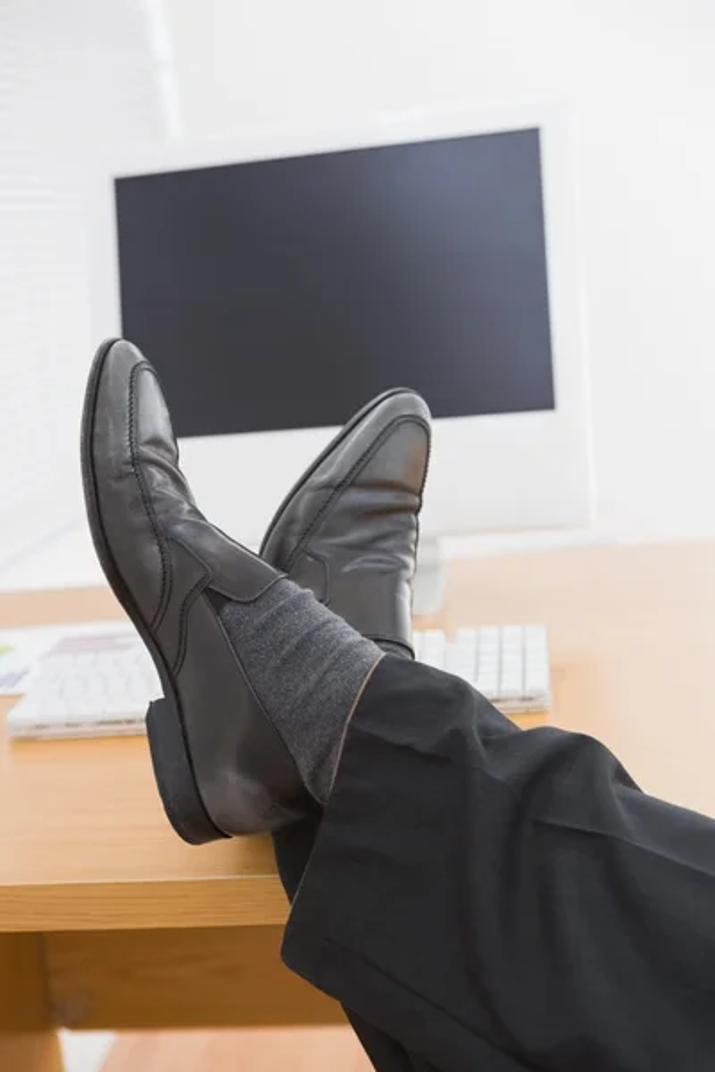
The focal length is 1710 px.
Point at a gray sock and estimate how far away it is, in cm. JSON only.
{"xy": [302, 672], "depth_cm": 106.7}
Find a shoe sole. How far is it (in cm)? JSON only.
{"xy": [167, 708], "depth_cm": 111.7}
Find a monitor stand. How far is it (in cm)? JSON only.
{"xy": [429, 577], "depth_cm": 153.3}
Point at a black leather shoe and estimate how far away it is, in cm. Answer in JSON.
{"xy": [179, 611], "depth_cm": 111.6}
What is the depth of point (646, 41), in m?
1.915
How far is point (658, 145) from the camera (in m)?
1.935
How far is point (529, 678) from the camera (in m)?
1.231
